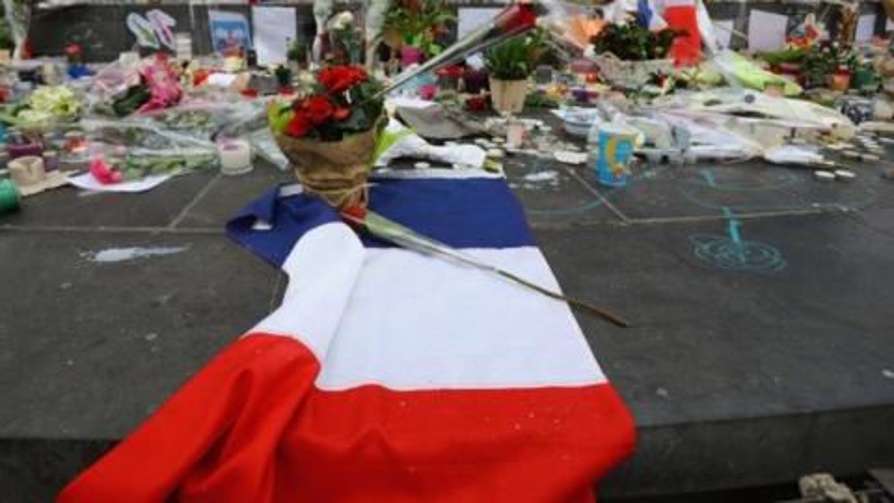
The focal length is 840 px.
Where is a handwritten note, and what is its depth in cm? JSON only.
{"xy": [272, 32], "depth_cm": 400.8}
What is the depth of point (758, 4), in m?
4.413
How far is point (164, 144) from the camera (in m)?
2.437
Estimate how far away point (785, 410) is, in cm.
138.9
